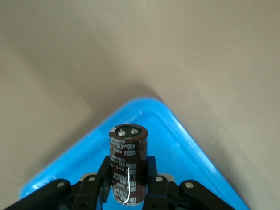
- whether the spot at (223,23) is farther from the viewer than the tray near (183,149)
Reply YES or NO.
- NO
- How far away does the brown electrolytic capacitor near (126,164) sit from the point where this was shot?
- 12.7 cm
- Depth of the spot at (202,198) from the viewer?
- 9.6 cm
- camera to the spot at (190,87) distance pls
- 22.3 cm
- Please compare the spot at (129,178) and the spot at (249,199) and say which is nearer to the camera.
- the spot at (129,178)
